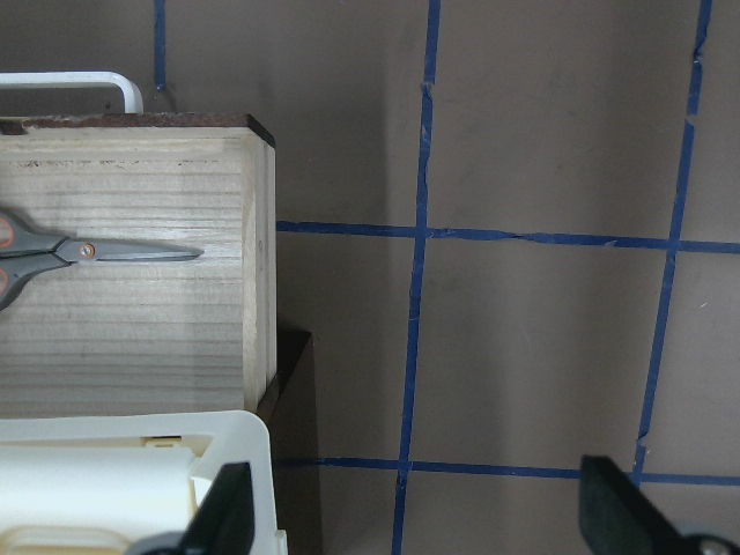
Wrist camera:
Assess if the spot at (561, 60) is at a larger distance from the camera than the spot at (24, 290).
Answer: yes
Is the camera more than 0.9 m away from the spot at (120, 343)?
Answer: no
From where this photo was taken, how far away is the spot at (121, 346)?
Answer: About 0.402 m from the camera.
